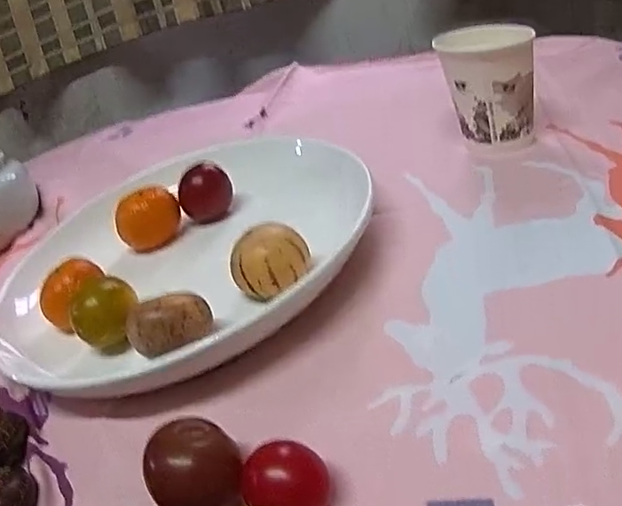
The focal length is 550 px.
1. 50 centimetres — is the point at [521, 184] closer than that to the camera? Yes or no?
Yes.
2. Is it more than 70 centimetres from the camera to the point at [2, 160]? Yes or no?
No.
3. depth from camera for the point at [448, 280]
Around 26.6 centimetres.
